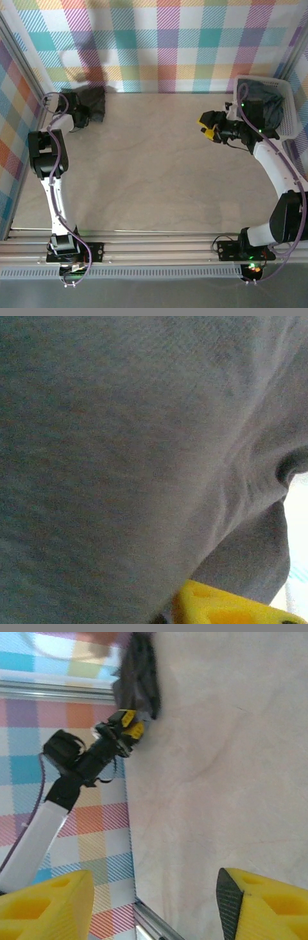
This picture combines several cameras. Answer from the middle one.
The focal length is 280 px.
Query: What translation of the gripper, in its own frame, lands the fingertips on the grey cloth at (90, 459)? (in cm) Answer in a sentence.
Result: It's 1 centimeter left, 5 centimeters up and 1 centimeter back.
